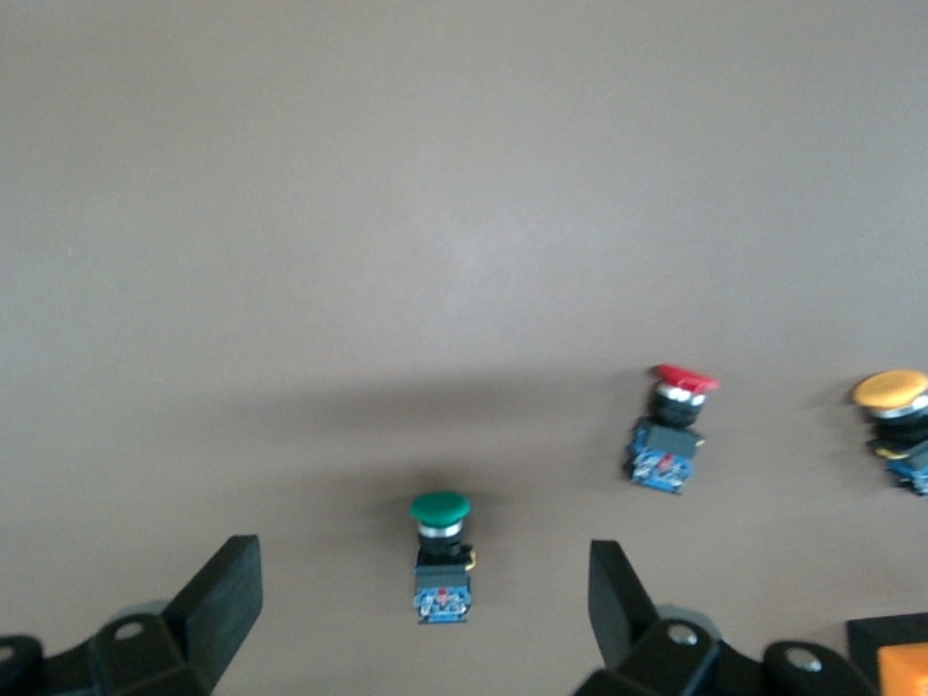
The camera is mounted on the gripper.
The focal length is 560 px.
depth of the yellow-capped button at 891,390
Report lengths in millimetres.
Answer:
356 millimeters
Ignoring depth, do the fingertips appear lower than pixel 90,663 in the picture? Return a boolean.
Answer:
false
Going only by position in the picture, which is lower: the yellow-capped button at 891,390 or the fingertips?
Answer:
the fingertips
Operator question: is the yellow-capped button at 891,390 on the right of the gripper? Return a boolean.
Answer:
true
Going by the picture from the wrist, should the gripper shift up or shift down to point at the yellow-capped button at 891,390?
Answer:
up
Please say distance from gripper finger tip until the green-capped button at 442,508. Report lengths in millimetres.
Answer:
203 millimeters
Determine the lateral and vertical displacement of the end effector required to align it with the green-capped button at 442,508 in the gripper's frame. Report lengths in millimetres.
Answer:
left 3 millimeters / down 65 millimeters
